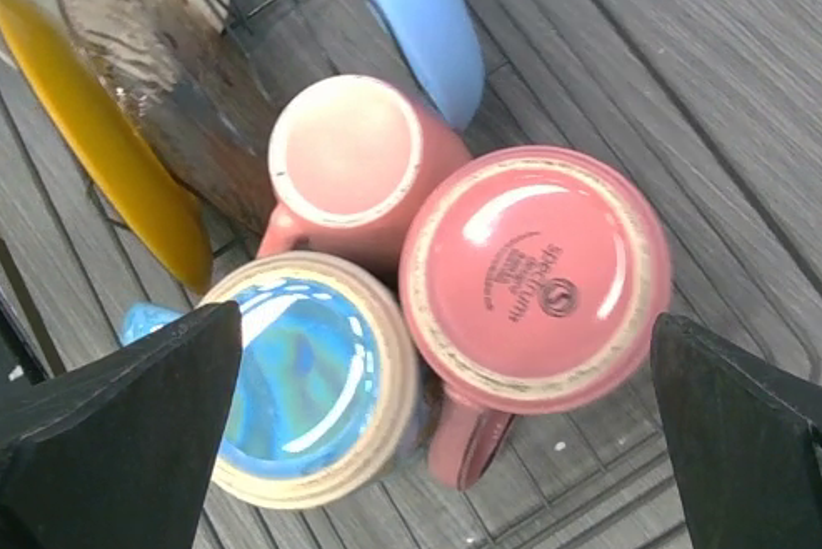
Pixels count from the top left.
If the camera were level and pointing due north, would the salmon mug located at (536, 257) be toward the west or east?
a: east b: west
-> a
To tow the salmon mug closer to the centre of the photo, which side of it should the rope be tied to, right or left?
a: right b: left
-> b
